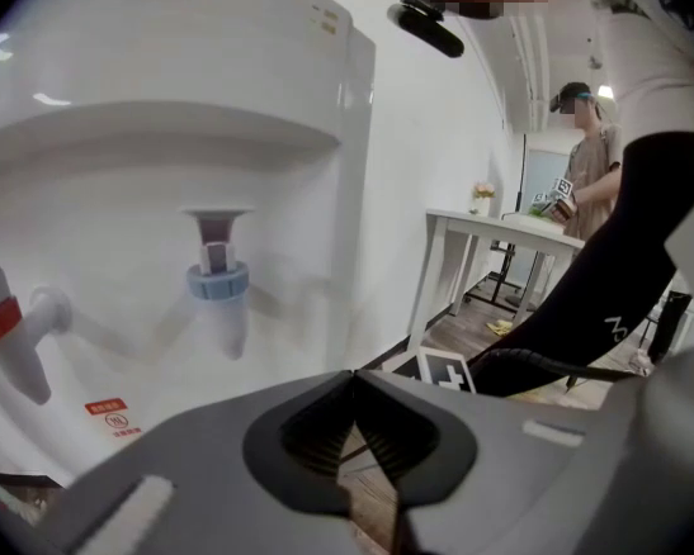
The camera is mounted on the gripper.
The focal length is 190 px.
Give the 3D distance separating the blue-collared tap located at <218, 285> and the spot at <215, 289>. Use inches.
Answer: 0.1 in
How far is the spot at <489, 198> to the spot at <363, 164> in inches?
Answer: 57.9 in
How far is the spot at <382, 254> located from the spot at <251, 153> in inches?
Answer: 22.4 in
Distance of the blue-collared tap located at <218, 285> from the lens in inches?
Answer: 2.6 in
